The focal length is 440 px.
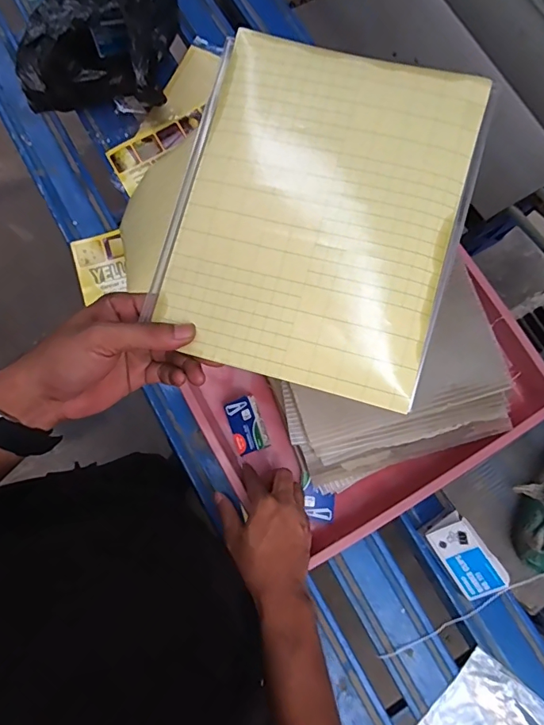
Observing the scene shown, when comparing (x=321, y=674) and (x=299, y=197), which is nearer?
(x=299, y=197)

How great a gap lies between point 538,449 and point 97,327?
55.4 cm

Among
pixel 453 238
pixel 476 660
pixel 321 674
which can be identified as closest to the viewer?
pixel 453 238

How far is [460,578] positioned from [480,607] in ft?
0.182

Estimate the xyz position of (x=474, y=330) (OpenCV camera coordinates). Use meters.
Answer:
(0.239, -0.038, 0.523)

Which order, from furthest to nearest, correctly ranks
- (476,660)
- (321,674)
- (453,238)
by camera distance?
(476,660) → (321,674) → (453,238)

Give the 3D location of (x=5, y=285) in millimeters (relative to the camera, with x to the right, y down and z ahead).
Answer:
(-881, -256, 1468)

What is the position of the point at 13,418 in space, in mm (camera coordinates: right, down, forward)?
(-185, 40, 317)

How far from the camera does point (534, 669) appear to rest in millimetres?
530

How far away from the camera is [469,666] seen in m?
0.521

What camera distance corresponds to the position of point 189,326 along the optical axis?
323 millimetres

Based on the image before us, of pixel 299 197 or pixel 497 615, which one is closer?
pixel 299 197

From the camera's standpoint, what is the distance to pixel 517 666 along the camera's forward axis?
52.5 cm

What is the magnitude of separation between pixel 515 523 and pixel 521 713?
213mm

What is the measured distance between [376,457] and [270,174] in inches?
13.27

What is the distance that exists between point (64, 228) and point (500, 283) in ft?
4.793

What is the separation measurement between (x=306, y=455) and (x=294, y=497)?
49 millimetres

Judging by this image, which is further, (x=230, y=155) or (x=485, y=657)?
(x=485, y=657)

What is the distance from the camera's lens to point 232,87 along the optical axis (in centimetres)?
34.2

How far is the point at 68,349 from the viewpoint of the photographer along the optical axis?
0.305 m

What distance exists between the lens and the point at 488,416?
20.68 inches

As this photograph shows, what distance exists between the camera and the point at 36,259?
1479 millimetres

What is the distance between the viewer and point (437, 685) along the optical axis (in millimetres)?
517
